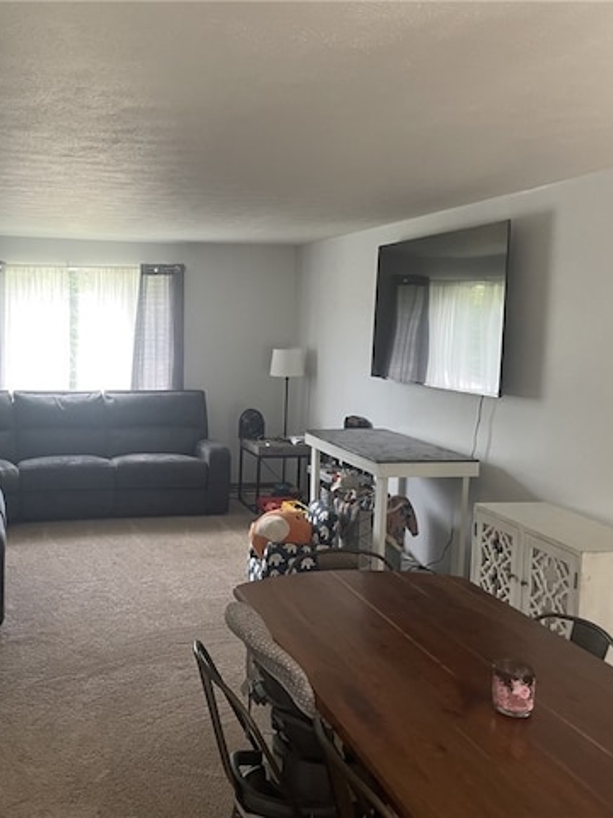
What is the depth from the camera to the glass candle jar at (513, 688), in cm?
171.9
